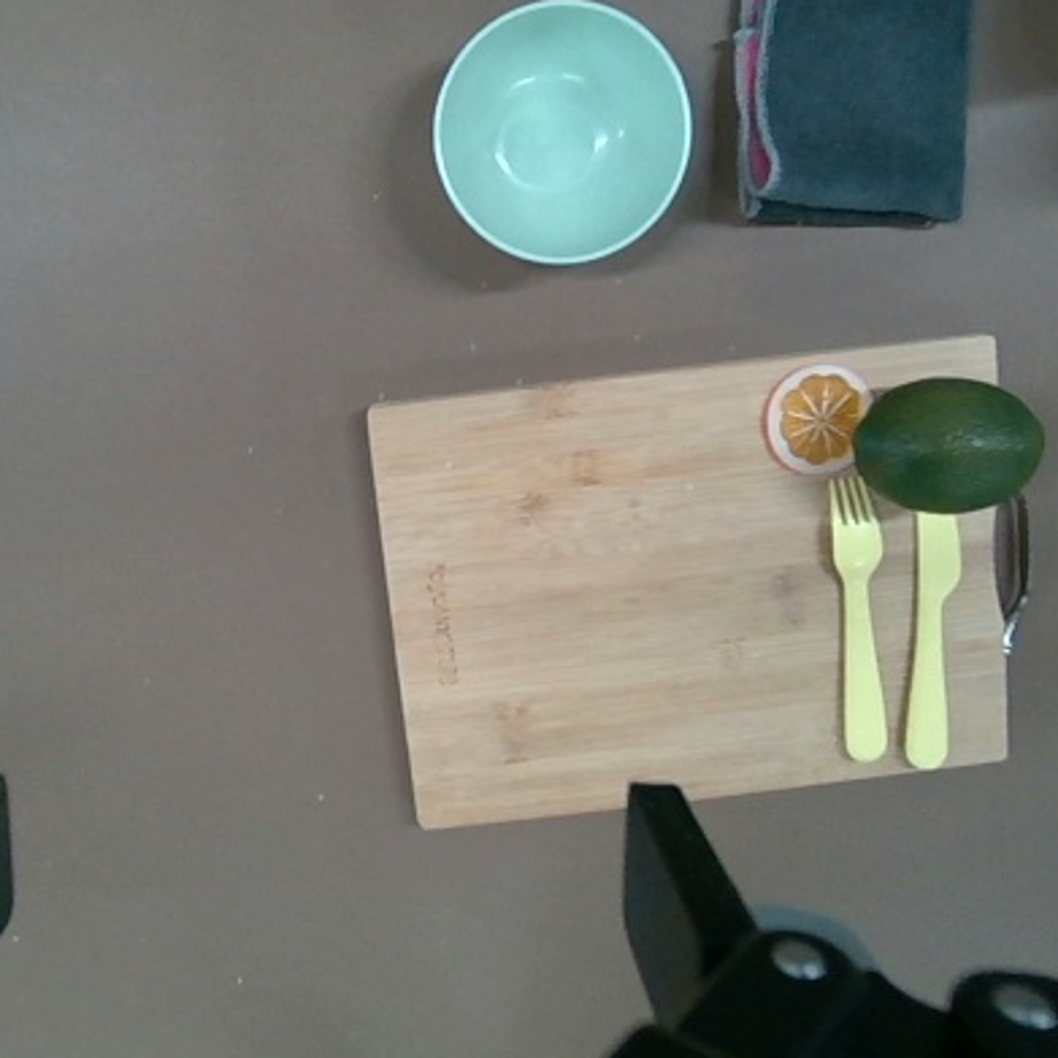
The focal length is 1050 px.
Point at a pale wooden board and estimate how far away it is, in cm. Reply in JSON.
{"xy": [615, 591], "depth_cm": 55.4}
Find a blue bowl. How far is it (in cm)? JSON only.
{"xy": [561, 125], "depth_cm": 52.0}
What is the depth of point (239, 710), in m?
0.58
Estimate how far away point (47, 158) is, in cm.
53.6
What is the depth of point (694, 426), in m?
0.54
